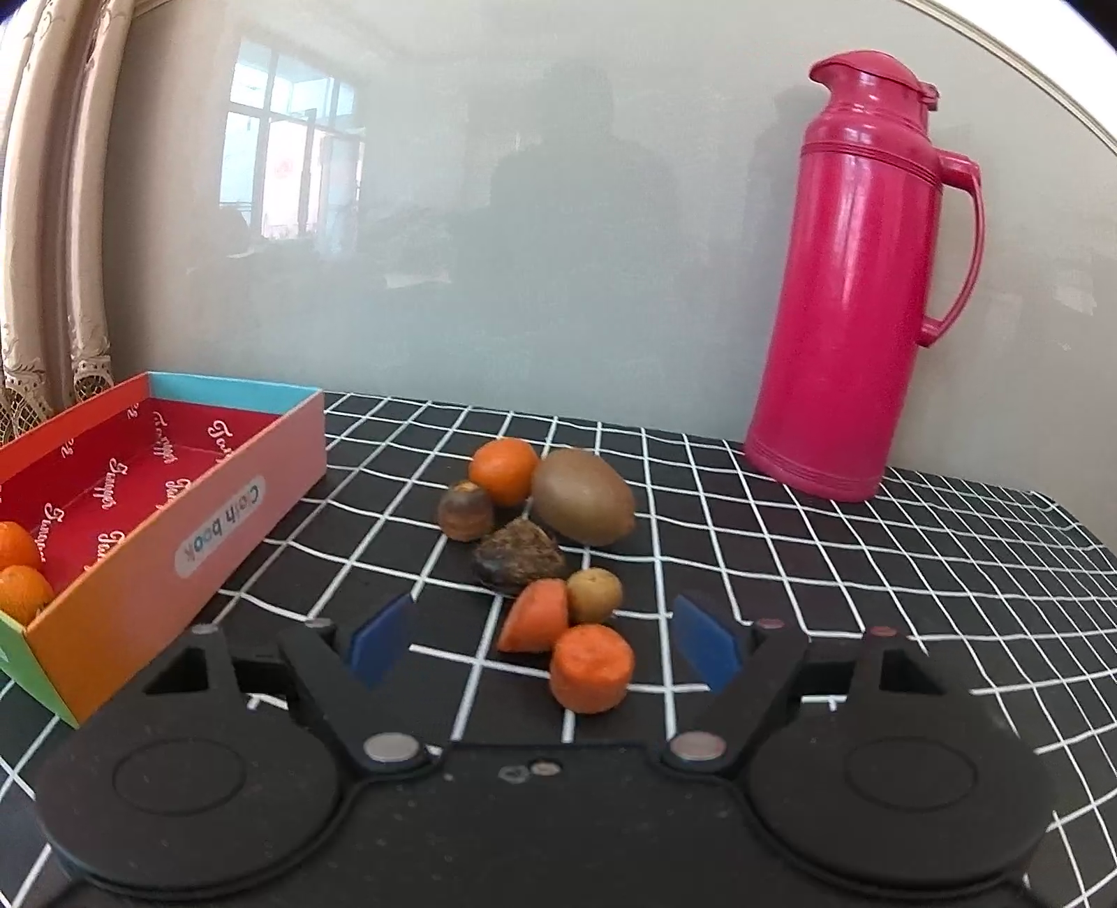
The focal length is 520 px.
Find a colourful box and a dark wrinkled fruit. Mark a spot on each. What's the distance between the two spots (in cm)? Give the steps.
Colourful box: at (230, 517), depth ≈ 21.3 cm
Dark wrinkled fruit: at (519, 555), depth ≈ 23.4 cm
Difference in the image plane ≈ 13.8 cm
Depth difference = 23.4 - 21.3 = 2.1 cm
Distance = √(difference in the image plane² + depth difference²) = √(13.8² + 2.1²) = 14.0 cm
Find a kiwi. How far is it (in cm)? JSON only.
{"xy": [583, 497], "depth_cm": 26.9}
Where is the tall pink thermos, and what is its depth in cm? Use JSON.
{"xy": [863, 279], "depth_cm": 31.7}
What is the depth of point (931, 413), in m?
0.454
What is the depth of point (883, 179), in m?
0.278
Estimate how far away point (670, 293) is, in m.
0.447
